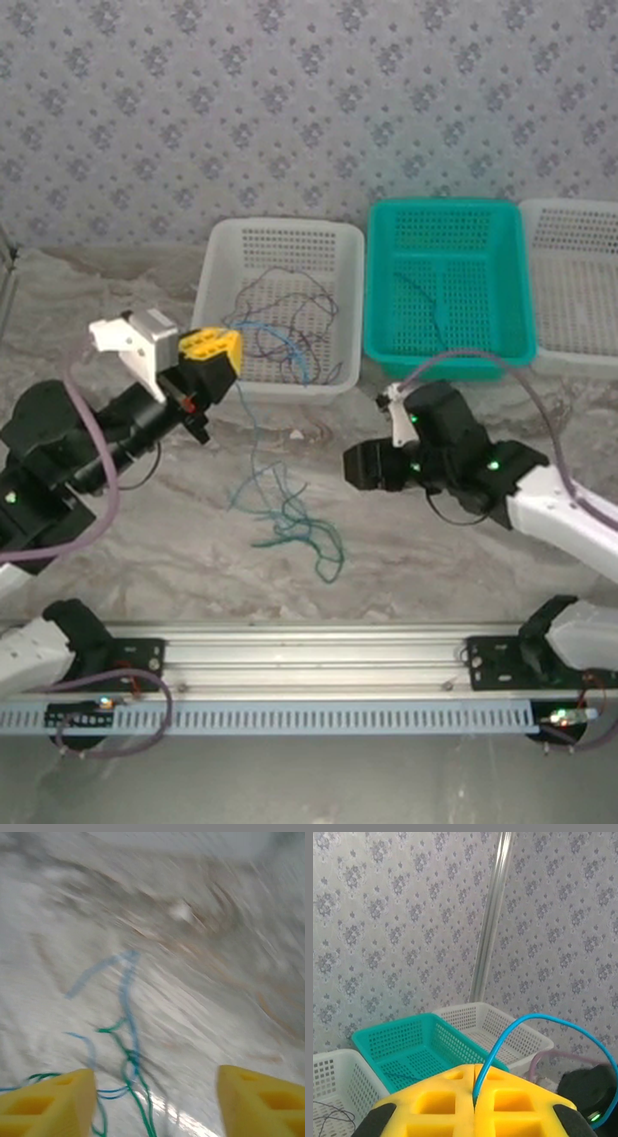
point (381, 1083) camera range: 0.50 meters
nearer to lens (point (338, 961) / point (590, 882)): point (338, 961)
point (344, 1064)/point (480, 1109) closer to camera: point (480, 1109)
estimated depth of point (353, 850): 0.54 meters
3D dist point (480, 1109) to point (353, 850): 0.62 meters
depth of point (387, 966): 0.69 meters
